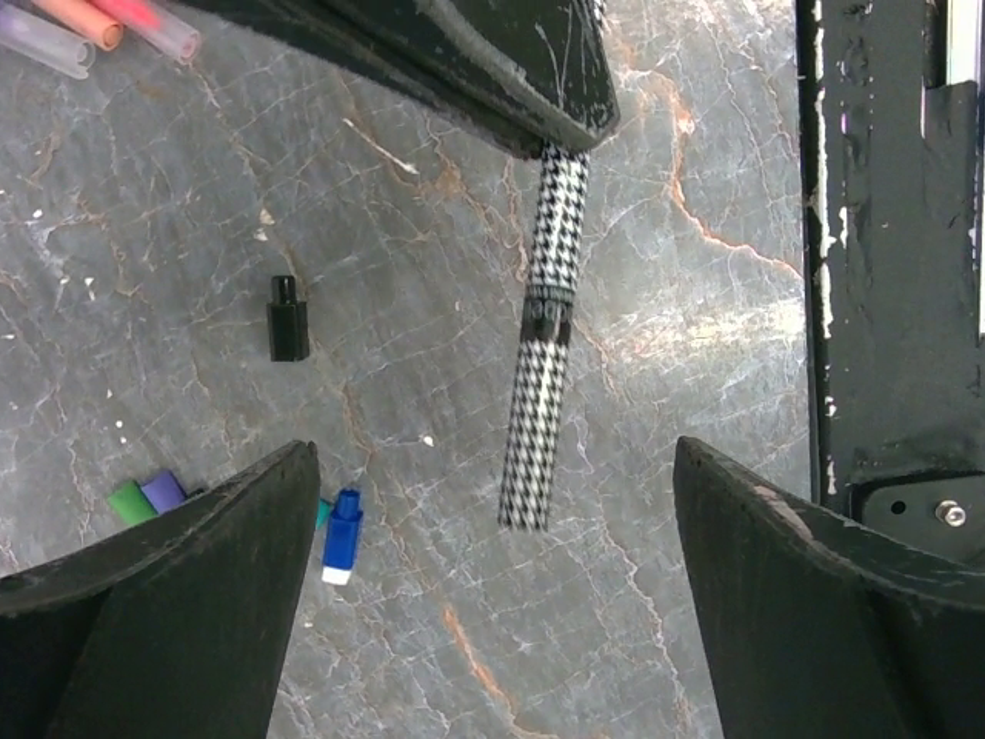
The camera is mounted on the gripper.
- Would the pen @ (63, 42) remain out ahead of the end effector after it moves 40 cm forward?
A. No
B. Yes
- A
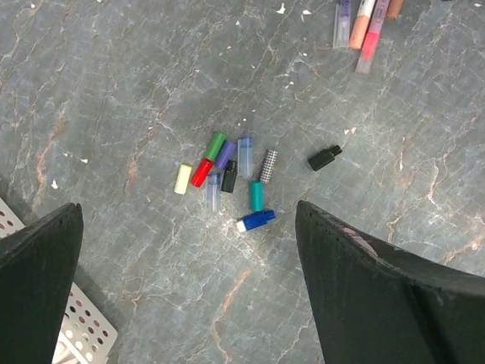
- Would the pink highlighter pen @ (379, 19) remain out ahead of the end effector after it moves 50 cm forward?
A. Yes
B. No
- B
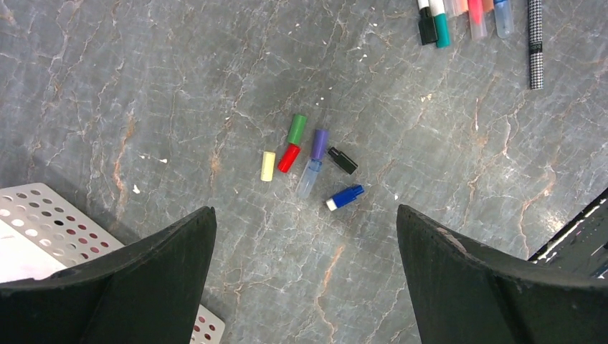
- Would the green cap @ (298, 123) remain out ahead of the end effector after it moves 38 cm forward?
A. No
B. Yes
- A
